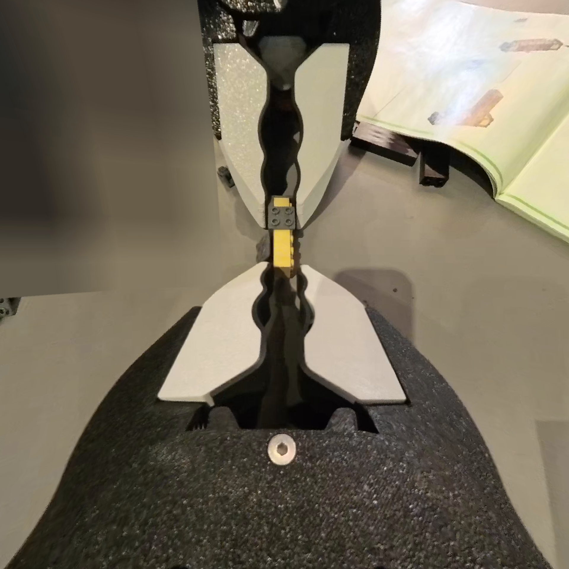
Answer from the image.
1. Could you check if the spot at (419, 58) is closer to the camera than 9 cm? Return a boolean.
False
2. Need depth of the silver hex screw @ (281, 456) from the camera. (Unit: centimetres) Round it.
It's roughly 5 cm from the lens.
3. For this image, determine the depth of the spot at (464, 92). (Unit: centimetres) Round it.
The camera is 18 cm from the spot at (464, 92).
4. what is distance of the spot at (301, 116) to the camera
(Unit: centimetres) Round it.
Its depth is about 13 cm.
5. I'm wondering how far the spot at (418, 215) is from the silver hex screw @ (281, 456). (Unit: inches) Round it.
7 in
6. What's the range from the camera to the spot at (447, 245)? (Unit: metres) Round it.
The depth is 0.15 m.
